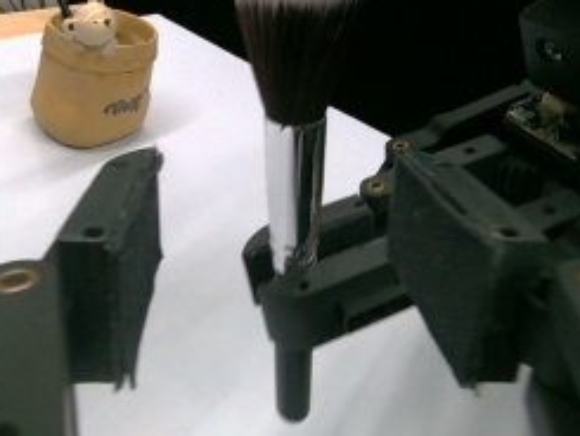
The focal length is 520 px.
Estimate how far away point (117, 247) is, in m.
0.075
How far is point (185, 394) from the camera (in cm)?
22.9
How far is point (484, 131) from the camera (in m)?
0.179
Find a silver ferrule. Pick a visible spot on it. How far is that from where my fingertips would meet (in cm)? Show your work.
Where the fingertips would meet: at (267, 192), depth ~ 11.4 cm
Silver ferrule: at (294, 140), depth ~ 11.4 cm
Forward = object depth - fingertip depth = 11.4 - 11.4 = 0.0 cm
Right of the fingertips ~ 0.6 cm
Down from the fingertips ~ -1.1 cm
Distance = sqrt(forward**2 + right**2 + down**2) = sqrt(0.0**2 + 0.6**2 + (-1.1)**2) = 1.3 cm
